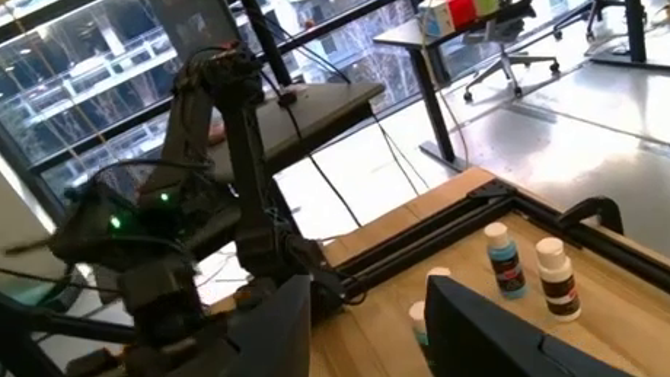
Of the surface at 554,325 and the surface at 37,220, the one nearer the lens is the surface at 554,325.
Of the surface at 493,25 and the surface at 171,313, the one nearer the lens is the surface at 171,313.
Of the surface at 576,10 and the surface at 539,166, the one nearer the lens is the surface at 539,166.
Seen from the camera, the surface at 490,16 lies at a depth of 2.26 m.
